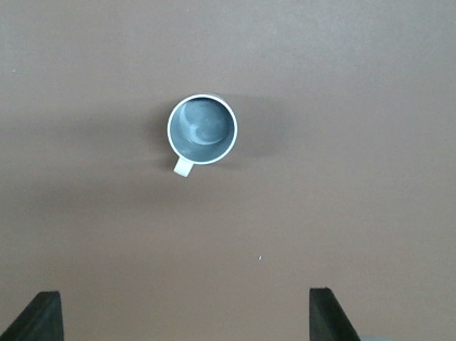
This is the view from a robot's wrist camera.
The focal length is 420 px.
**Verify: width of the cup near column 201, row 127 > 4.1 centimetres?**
yes

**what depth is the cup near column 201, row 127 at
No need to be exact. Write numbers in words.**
fifty-nine centimetres

